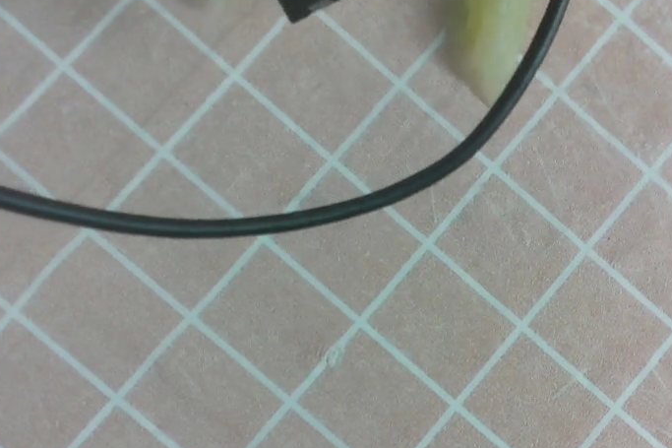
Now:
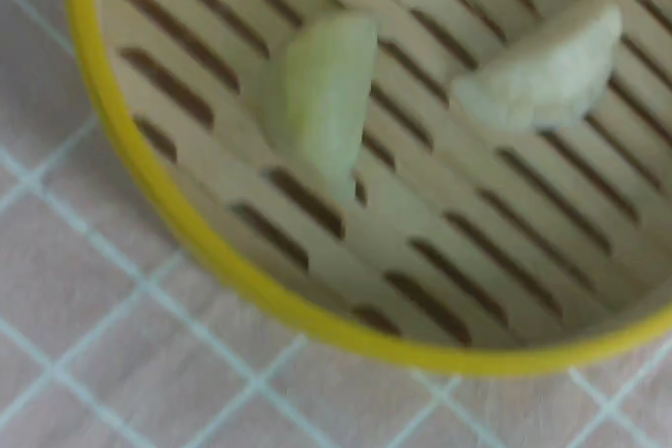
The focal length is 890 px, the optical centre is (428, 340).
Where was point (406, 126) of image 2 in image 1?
out of view
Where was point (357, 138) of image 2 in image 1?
out of view
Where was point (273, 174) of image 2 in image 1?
out of view
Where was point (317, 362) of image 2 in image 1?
out of view
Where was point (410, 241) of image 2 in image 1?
out of view
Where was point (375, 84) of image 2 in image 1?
out of view
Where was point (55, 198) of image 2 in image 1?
out of view
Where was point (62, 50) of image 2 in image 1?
out of view
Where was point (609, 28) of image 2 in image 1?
out of view
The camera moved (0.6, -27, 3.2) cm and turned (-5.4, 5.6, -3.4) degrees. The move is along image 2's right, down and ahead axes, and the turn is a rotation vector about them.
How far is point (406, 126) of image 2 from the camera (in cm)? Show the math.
Match in image 1: out of view, so can't triangulate
Depth by eye: about 27.4 cm
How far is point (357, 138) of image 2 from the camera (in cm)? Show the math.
Match in image 1: out of view, so can't triangulate
Depth by eye: about 25.4 cm
